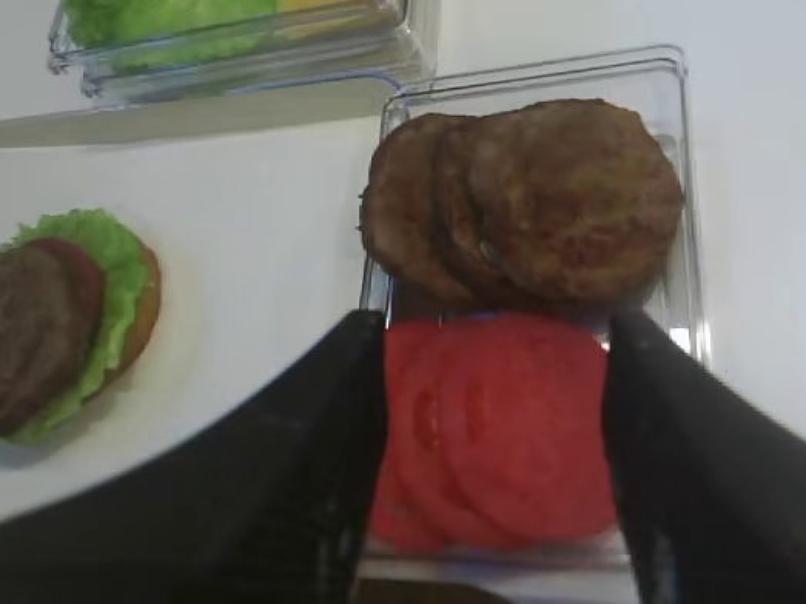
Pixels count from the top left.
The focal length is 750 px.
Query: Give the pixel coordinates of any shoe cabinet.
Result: not visible
